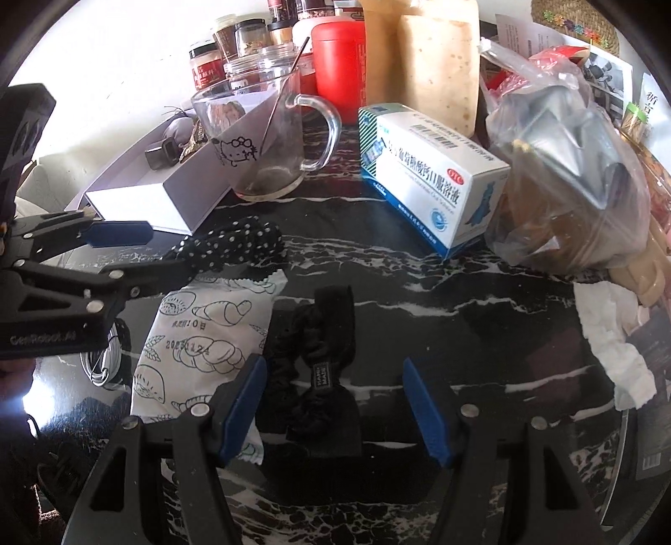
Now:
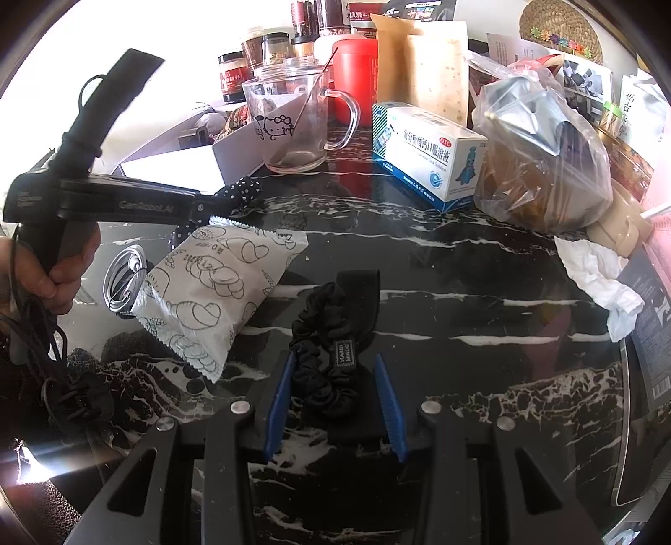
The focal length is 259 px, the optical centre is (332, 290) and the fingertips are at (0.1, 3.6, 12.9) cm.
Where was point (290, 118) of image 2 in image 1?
[251, 139]
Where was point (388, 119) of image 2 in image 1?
[379, 131]
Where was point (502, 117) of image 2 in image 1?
[535, 144]
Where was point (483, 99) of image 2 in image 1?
[510, 114]
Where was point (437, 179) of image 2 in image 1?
[441, 220]
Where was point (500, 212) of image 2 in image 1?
[515, 257]
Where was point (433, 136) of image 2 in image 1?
[438, 165]
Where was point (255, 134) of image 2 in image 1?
[215, 158]
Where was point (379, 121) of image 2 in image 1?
[367, 131]
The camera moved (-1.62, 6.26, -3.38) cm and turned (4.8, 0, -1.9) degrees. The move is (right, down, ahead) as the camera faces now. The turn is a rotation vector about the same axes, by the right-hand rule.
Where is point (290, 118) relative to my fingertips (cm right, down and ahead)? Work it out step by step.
Same point in image 1: (251, 139)
Lens distortion: too large to triangulate
Depth ~ 20.0 cm
Right of the camera ~ -3.9 cm
Down from the camera ~ -16.0 cm
Offset = (right, down, depth) - fingertips = (-3.9, -16.0, 20.0) - (0.1, 3.6, 12.9) = (-4.0, -19.6, 7.1) cm
Between the fingers? no
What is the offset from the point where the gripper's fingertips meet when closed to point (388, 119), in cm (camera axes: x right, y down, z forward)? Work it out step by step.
Same point in image 1: (379, 131)
Lens distortion: too large to triangulate
Depth ~ 20.7 cm
Right of the camera ~ 5.4 cm
Down from the camera ~ -16.6 cm
Offset = (right, down, depth) - fingertips = (5.4, -16.6, 20.7) - (0.1, 3.6, 12.9) = (5.3, -20.2, 7.8) cm
Between the fingers? no
